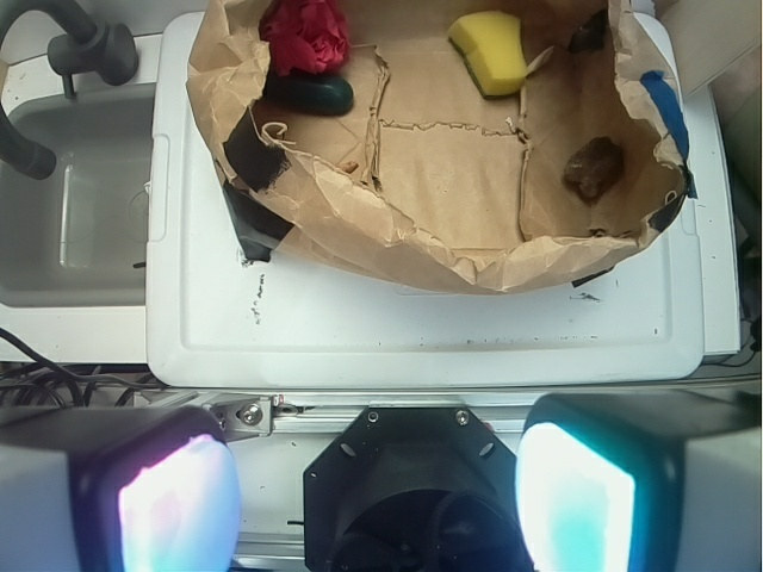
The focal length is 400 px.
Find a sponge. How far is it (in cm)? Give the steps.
Location: (489, 50)
Opposite edges: (464, 59), (521, 48)
Size in pixels = √((521 - 464)² + (59 - 48)²) = 58 px
Real size ≈ 4.0 cm
Distance = focal length · real size / size in pixels = 400 · 4.0 / 58 = 27.6 cm
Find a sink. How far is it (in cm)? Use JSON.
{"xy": [73, 204], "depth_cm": 38.2}
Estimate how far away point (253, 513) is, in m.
0.279
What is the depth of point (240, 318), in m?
0.278
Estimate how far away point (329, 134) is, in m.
0.285
